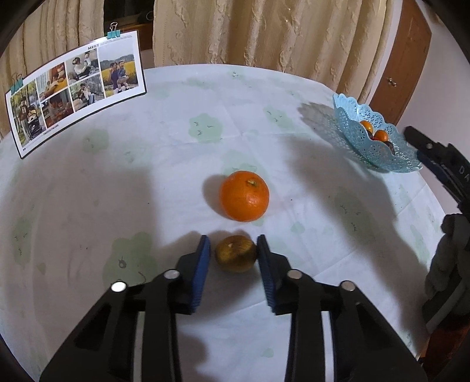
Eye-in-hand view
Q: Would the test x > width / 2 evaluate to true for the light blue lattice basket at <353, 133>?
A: yes
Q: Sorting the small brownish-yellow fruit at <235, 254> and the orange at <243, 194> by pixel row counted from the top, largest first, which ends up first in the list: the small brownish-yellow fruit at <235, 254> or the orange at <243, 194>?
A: the small brownish-yellow fruit
